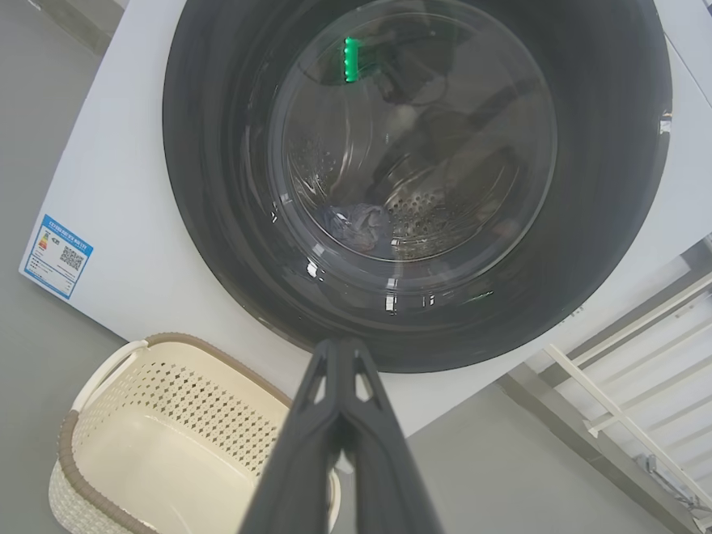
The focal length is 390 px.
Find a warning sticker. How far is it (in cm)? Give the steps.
Location: (58, 255)
Opposite edges: (32, 245), (82, 270)
Size in the image = √((82 - 32)² + (270 - 245)²) = 56 px
Actual size ≈ 6.9 cm
Depth = focal length · actual size / size in the image = 390 · 6.9 / 56 = 48.1 cm
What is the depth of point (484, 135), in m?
0.384
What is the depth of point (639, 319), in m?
1.325
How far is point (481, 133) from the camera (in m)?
0.383
